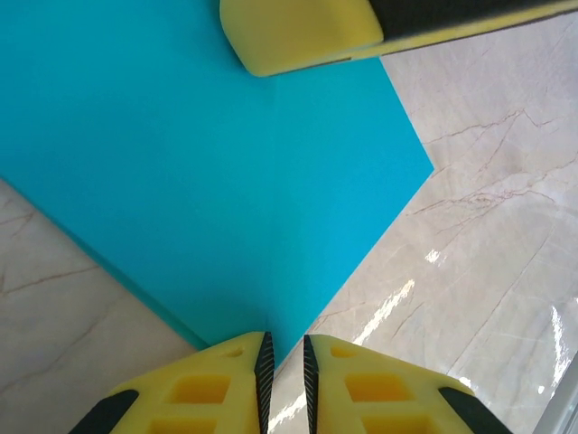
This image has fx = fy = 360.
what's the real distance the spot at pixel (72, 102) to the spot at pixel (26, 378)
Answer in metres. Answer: ~0.053m.
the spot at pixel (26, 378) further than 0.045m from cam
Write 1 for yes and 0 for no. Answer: 1
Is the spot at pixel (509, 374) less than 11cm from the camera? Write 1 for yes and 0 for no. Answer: 0
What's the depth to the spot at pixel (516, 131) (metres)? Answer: ~0.154m.
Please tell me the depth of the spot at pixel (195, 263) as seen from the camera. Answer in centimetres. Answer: ~8.1cm.
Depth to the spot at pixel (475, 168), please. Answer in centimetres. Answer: ~14.0cm.
